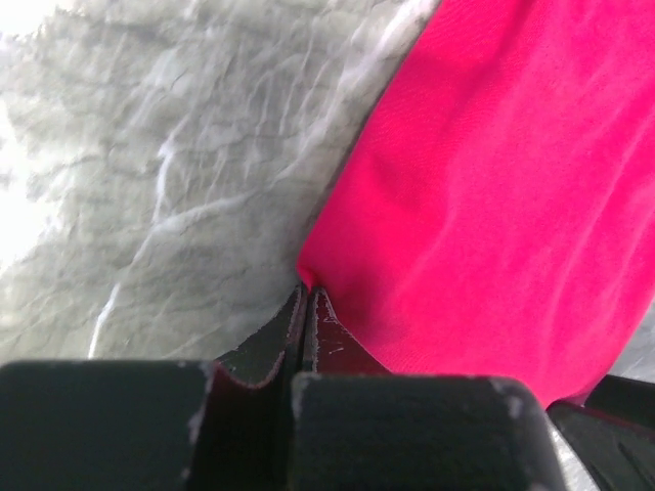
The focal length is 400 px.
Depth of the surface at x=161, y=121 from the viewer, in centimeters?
around 11.1 centimeters
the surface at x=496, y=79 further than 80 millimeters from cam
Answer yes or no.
yes
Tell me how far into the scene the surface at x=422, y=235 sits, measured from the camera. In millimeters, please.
around 146 millimeters
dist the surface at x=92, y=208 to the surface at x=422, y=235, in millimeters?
around 107 millimeters
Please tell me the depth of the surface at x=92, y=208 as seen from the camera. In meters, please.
around 0.112 meters
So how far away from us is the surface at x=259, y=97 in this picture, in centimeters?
around 11.9 centimeters
